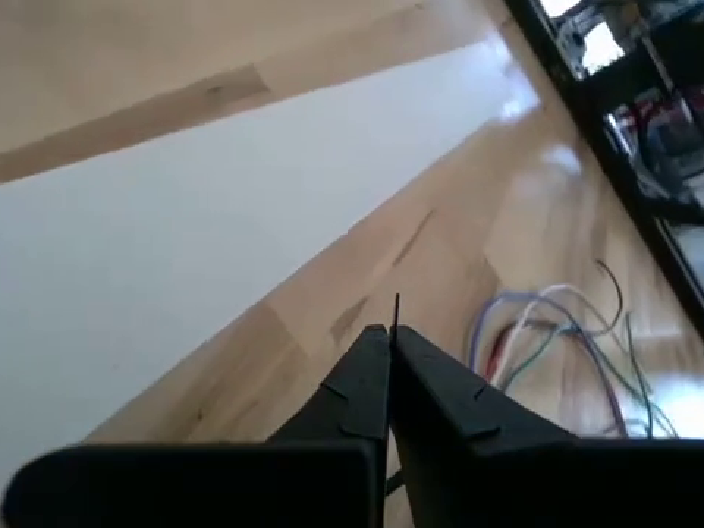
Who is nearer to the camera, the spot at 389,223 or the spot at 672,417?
the spot at 389,223
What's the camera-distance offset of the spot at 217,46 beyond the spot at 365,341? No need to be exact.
approximately 7 centimeters
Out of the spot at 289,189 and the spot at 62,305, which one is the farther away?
the spot at 289,189
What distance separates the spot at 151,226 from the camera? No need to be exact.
approximately 12 centimeters
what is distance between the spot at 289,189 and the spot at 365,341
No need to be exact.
approximately 8 centimeters
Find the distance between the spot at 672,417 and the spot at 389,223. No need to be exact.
approximately 36 centimeters
